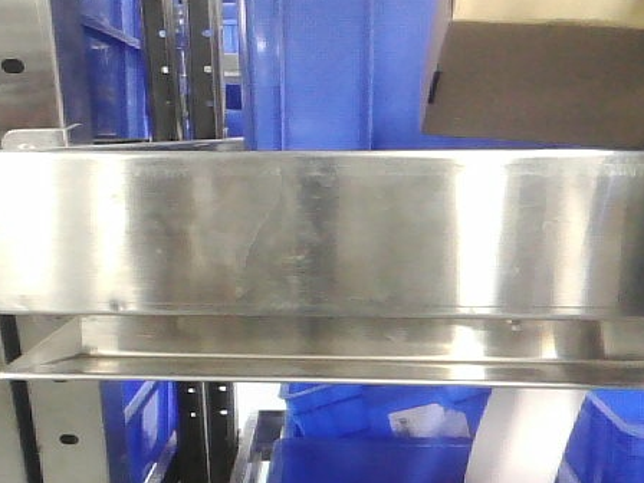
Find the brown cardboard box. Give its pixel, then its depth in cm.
(557, 84), 37.9 cm
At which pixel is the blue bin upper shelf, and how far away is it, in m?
(325, 71), 0.534 m
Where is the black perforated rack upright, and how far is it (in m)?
(183, 33), 1.030 m
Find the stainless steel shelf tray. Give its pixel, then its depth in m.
(502, 268), 0.293 m
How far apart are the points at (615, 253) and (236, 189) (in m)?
0.158
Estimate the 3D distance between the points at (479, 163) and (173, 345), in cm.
16.2
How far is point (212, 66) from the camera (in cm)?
101.7
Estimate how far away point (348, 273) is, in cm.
29.7
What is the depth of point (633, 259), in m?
0.288
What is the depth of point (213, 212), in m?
0.296
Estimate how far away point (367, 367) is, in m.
0.338
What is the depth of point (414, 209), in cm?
28.9
